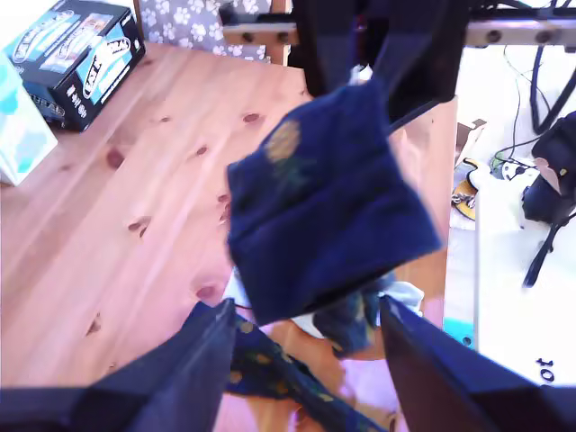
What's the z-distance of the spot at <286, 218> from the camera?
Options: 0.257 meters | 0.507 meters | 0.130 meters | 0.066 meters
0.130 meters

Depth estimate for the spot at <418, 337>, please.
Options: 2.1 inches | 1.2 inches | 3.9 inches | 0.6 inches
3.9 inches

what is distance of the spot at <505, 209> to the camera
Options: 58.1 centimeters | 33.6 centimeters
58.1 centimeters

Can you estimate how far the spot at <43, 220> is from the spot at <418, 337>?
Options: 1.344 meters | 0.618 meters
0.618 meters

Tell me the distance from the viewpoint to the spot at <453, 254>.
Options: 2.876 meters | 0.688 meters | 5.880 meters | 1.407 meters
1.407 meters

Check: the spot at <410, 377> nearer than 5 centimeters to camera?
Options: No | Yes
No

